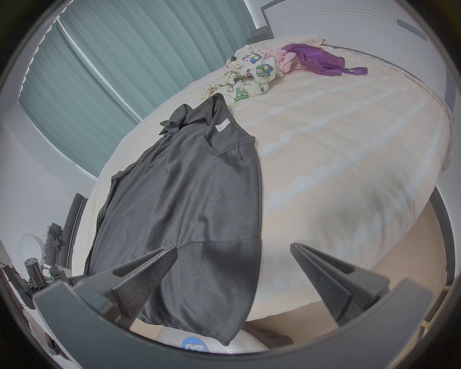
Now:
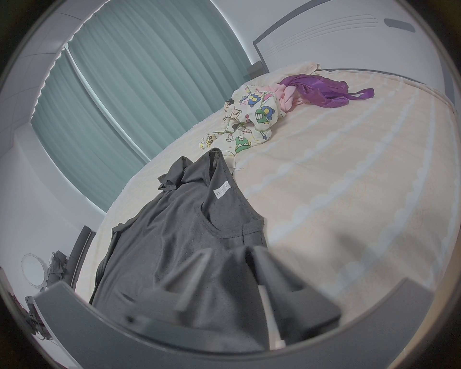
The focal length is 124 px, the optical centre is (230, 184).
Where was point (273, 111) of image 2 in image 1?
[272, 68]
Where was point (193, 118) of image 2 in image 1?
[190, 79]
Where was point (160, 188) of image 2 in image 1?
[161, 133]
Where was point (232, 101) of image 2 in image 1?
[234, 58]
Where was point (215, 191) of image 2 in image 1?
[216, 126]
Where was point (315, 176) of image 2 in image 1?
[299, 116]
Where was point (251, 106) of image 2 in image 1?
[253, 62]
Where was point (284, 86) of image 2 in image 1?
[286, 52]
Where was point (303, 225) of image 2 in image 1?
[287, 143]
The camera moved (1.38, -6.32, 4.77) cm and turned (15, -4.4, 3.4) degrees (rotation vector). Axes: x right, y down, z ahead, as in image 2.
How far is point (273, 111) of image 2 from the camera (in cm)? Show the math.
Match in image 1: (272, 68)
Lens distortion: too large to triangulate
Depth by eye ≈ 23.7 cm
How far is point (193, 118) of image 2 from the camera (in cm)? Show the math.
Match in image 1: (190, 79)
Lens distortion: too large to triangulate
Depth by eye ≈ 139.0 cm
